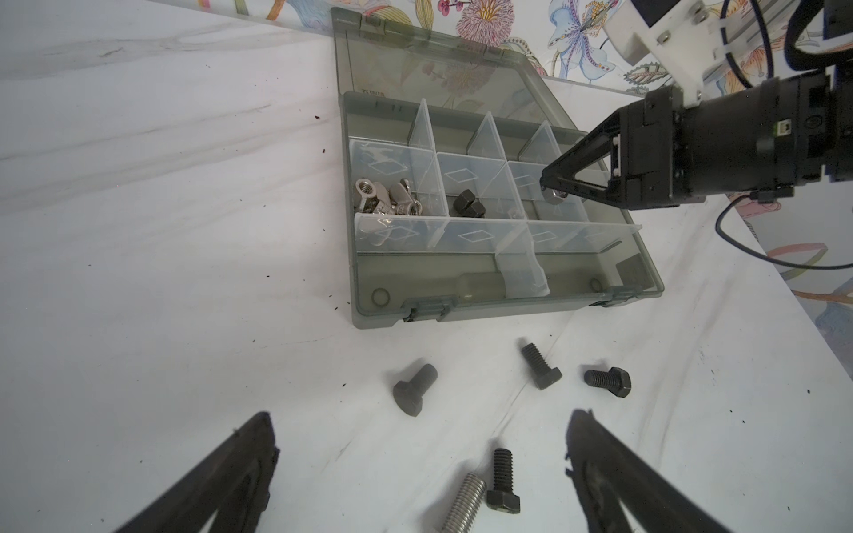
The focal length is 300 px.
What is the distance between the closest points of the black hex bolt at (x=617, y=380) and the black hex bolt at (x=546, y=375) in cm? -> 4.2
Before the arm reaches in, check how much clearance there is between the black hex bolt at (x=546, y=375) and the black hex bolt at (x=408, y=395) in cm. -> 8.6
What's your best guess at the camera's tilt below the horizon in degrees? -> 59
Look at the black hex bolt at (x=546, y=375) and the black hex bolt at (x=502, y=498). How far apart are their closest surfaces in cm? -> 5.4
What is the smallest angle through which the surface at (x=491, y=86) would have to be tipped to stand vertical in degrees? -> 87
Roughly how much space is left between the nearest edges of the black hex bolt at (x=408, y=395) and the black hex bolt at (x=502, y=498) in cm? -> 6.4
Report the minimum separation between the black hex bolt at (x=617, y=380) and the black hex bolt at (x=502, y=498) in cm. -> 10.2
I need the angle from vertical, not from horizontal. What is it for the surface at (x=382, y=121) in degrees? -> 4
